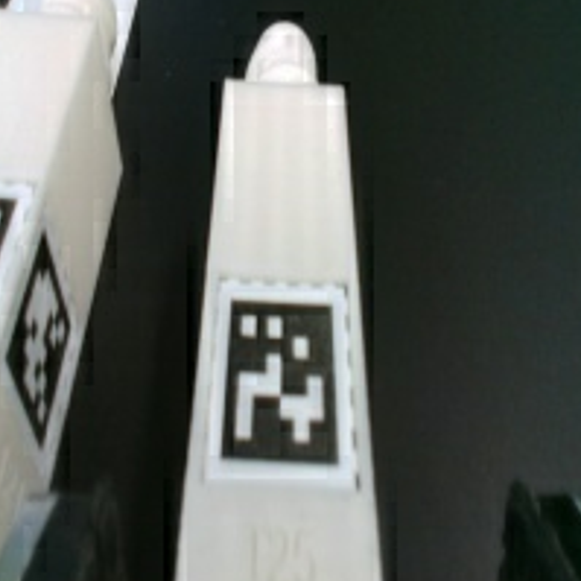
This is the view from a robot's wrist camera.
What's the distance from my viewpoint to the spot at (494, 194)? 14.9 cm.
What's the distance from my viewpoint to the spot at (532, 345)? 12.6 cm.
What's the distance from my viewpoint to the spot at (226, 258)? 9.2 cm.
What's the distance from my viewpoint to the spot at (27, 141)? 10.3 cm.
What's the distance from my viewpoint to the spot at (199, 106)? 16.1 cm.
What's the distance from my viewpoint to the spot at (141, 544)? 10.0 cm.
